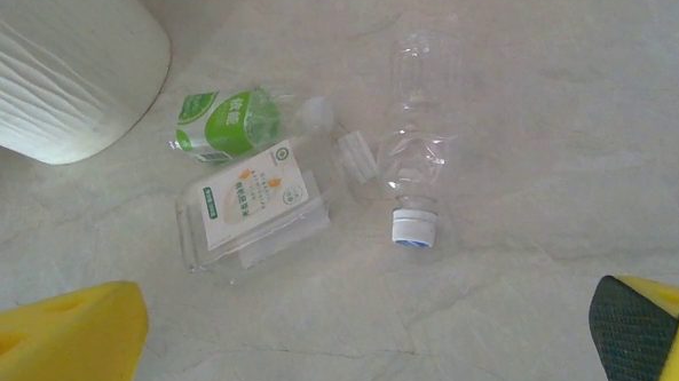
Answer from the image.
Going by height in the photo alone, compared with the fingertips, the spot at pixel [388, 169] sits higher.
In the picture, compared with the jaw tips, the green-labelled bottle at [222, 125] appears higher.
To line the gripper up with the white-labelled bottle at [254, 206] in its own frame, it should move 8 cm left and 13 cm down.
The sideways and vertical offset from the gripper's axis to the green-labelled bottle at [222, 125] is 12 cm left and 9 cm down.
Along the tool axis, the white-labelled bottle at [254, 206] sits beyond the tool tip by 22 cm.
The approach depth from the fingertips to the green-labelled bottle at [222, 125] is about 29 cm.
